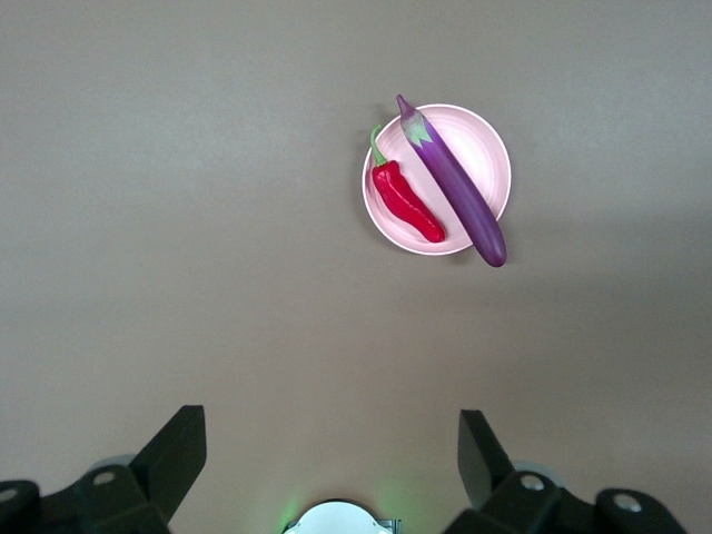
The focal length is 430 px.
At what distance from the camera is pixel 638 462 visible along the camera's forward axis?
69.5cm

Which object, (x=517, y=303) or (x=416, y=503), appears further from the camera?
(x=416, y=503)

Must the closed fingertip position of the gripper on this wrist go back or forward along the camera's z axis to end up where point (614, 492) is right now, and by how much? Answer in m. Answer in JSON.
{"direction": "back", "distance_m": 0.063}

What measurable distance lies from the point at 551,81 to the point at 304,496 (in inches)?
28.96

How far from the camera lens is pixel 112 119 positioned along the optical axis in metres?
0.59

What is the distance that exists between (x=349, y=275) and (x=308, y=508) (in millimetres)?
412

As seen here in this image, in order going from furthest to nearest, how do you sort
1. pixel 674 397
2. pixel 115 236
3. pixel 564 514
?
1. pixel 674 397
2. pixel 115 236
3. pixel 564 514

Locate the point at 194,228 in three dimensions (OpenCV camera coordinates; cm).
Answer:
(-23.8, -6.2, 62.0)

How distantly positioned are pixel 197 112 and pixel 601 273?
617 mm

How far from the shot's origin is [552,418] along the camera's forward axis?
680 millimetres

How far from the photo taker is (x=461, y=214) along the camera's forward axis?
54.9cm

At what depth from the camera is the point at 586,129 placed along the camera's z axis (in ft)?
1.92

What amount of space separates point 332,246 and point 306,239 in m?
0.04

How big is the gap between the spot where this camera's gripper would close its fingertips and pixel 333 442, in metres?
0.57

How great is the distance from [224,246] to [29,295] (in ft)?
1.02

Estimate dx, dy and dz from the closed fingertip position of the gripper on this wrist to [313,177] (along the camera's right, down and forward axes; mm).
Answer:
(-54, -194, 439)

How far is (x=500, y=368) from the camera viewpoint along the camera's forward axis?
663 mm

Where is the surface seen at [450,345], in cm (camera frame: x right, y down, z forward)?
(13.7, 11.2, 65.5)

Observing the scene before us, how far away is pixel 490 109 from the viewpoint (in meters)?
0.58

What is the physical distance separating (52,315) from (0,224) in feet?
0.49

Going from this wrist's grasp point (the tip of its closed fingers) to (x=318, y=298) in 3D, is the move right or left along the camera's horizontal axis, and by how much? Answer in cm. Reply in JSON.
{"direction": "left", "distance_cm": 5.0}

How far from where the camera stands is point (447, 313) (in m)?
0.64

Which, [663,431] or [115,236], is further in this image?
[663,431]

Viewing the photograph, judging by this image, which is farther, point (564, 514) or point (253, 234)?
point (253, 234)

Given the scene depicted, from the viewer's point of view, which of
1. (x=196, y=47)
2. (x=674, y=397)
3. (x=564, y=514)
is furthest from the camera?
(x=674, y=397)

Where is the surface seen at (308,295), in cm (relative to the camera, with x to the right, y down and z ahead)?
(-7.5, 3.5, 64.1)

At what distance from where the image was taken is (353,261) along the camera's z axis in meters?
0.63
